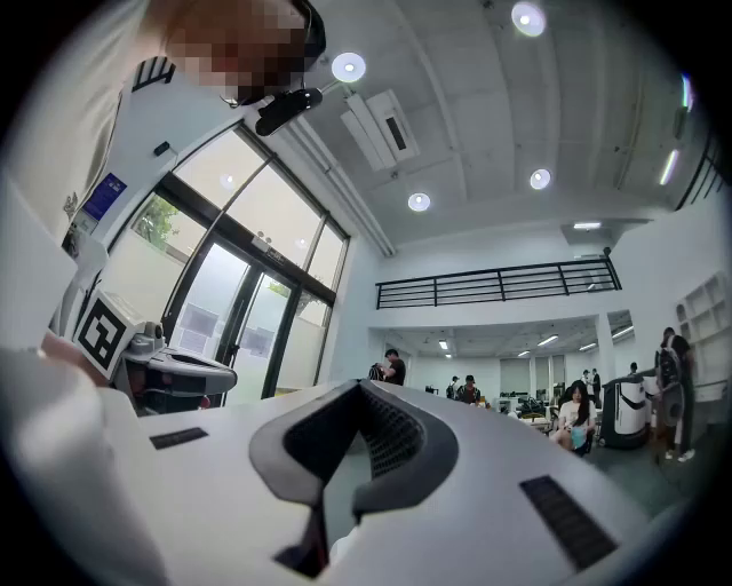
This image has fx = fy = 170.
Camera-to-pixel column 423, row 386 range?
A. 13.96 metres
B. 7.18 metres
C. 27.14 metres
B. 7.18 metres
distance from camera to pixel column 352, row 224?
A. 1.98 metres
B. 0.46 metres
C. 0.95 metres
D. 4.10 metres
D. 4.10 metres
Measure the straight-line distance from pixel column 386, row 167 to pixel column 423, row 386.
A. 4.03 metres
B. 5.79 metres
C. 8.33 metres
C. 8.33 metres
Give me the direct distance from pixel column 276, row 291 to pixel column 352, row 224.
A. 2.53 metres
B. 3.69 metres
A. 2.53 metres
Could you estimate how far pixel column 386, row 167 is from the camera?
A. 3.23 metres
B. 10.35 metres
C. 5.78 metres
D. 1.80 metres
A. 3.23 metres
